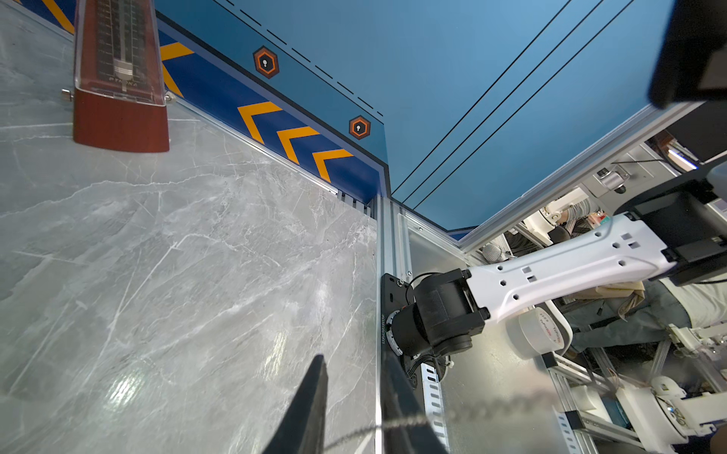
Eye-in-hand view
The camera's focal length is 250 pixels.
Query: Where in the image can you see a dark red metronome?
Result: (120, 97)
